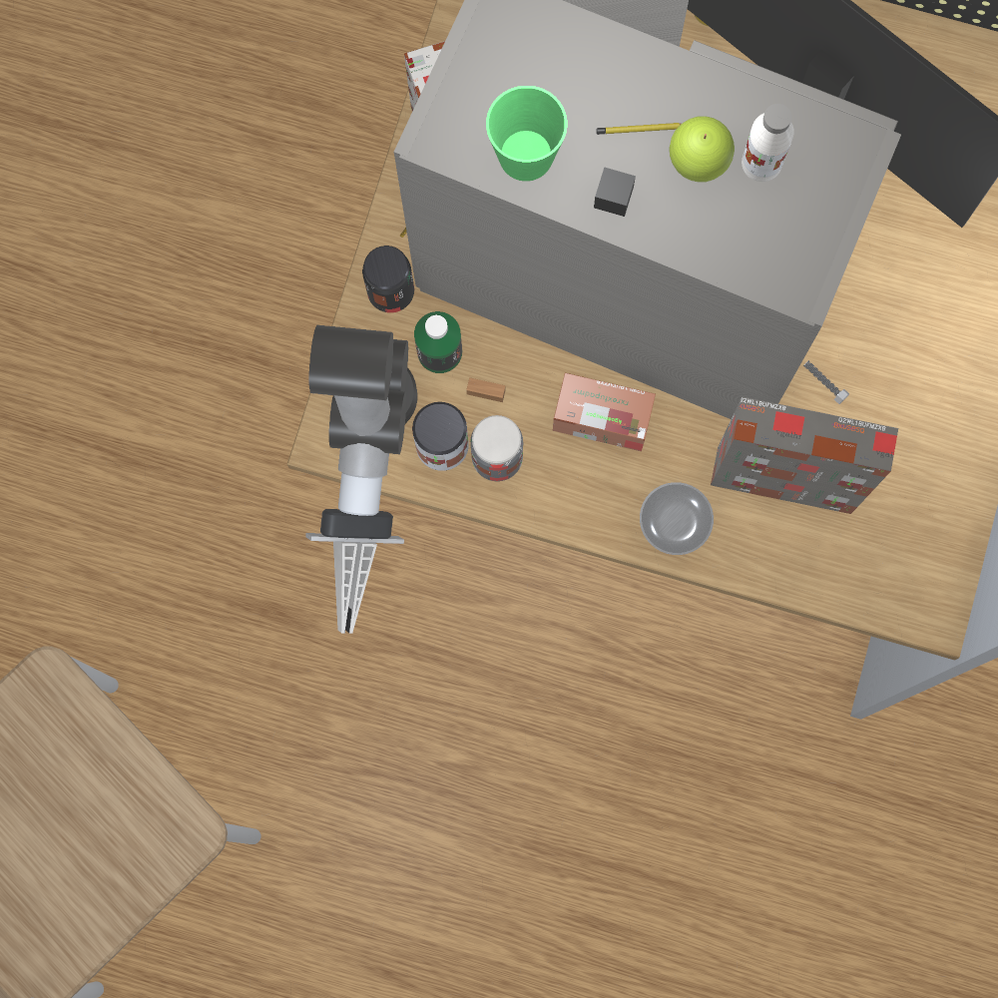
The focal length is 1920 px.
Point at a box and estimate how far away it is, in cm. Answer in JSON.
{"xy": [802, 455], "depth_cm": 240.6}
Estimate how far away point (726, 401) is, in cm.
262.6
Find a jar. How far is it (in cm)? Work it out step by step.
Location: (388, 278)
Edge pixels: (365, 283), (411, 275)
Size in the image = √((411 - 365)² + (283 - 275)²) = 47 px
True size ≈ 6.4 cm
Depth = focal length × true size / size in the image = 1920 × 6.4 / 47 = 261.4 cm
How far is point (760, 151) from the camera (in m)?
2.14
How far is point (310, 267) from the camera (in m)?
3.64
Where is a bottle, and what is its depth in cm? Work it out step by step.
Location: (767, 144)
Edge pixels: (749, 135), (787, 148)
Size in the image = √((787 - 749)² + (148 - 135)²) = 40 px
True size ≈ 4.5 cm
Depth = focal length × true size / size in the image = 1920 × 4.5 / 40 = 216.0 cm
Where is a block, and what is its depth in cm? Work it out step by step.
Location: (486, 389)
Edge pixels: (467, 385), (504, 394)
Size in the image = √((504 - 467)² + (394 - 385)²) = 38 px
True size ≈ 5.3 cm
Depth = focal length × true size / size in the image = 1920 × 5.3 / 38 = 267.8 cm
